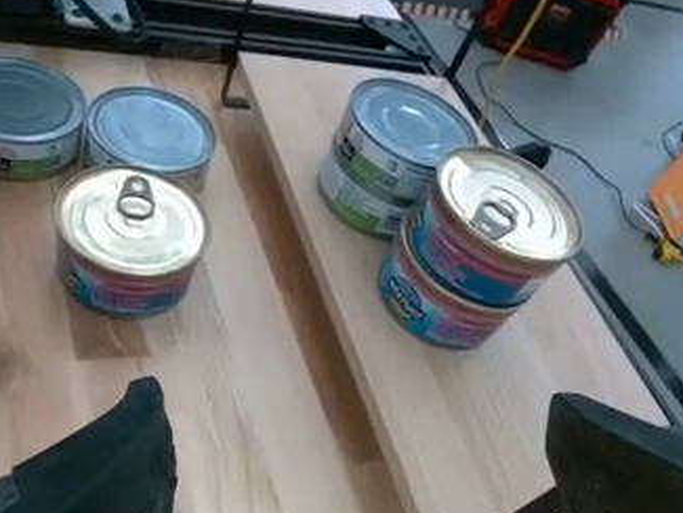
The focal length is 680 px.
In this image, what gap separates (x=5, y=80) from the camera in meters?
0.43

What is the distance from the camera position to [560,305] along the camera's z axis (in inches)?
18.24

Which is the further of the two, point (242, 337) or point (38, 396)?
point (242, 337)

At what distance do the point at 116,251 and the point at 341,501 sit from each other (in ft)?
0.59

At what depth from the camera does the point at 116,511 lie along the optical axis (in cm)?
7.6

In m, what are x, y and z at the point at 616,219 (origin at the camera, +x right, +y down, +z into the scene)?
(0.922, -0.121, 2.348)

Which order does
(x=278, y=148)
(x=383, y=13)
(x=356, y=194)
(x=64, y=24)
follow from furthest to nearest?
(x=383, y=13) → (x=64, y=24) → (x=278, y=148) → (x=356, y=194)

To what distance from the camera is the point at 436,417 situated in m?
0.36

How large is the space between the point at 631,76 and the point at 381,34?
115.49 inches

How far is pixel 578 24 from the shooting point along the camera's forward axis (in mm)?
2882

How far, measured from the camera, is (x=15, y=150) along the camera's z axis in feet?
1.32

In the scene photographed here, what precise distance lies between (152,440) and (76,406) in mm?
277

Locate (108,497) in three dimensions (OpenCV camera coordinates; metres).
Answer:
(-0.026, 0.027, 0.074)

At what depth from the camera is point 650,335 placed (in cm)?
197.4

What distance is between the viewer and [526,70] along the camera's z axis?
2.90 metres

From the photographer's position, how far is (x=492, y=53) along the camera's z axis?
2.87 m

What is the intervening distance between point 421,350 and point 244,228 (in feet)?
0.51

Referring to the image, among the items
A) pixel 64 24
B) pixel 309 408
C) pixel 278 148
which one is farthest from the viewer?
pixel 64 24

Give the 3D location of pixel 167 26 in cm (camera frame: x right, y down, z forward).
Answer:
(-14.4, -18.9, 56.5)

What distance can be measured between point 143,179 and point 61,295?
0.273 feet

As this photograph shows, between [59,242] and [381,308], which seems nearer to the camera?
[59,242]

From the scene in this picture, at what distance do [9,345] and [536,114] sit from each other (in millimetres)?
2542

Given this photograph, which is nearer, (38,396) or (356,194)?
(38,396)
